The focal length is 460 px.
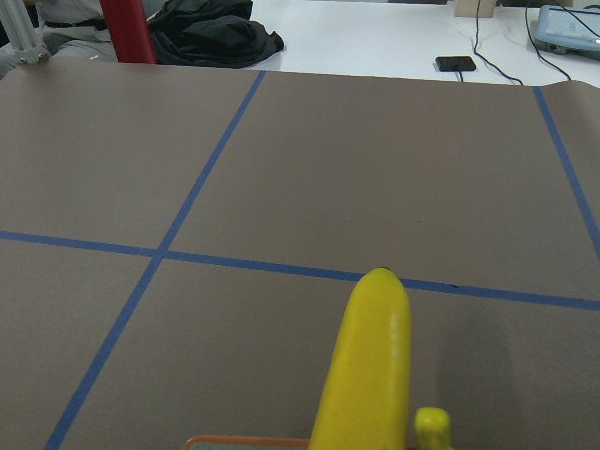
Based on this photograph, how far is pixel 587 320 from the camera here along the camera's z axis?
0.371 meters

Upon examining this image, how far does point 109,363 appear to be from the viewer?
0.359 m

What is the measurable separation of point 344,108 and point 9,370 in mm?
481

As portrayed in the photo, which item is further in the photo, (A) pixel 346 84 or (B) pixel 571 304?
(A) pixel 346 84

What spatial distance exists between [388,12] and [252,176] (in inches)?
35.27

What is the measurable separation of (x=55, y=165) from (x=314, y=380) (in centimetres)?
41.5

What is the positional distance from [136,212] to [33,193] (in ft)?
0.424

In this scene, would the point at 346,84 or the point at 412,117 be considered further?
the point at 346,84

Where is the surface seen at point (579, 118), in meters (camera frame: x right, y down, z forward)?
(0.361, -0.138, 0.595)

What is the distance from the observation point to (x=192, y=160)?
21.83 inches

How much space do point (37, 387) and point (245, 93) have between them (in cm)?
46.8

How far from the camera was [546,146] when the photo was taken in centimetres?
55.1

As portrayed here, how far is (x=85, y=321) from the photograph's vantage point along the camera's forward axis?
38.8 cm

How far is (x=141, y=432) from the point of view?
31.8 centimetres

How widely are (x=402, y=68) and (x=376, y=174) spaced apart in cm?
53.5

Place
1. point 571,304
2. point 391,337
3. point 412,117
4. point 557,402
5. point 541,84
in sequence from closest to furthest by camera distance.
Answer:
1. point 391,337
2. point 557,402
3. point 571,304
4. point 412,117
5. point 541,84

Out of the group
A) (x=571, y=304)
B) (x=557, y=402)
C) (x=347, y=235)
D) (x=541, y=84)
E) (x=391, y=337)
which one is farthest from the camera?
(x=541, y=84)

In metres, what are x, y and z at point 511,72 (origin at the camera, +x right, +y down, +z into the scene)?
(0.429, -0.310, 0.939)

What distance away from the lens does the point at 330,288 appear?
15.92 inches

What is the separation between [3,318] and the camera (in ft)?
1.293

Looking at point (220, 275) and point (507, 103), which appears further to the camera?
point (507, 103)

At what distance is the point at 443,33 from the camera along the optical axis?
1.096 m

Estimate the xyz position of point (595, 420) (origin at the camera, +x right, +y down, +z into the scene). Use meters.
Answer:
(0.202, 0.134, 0.311)
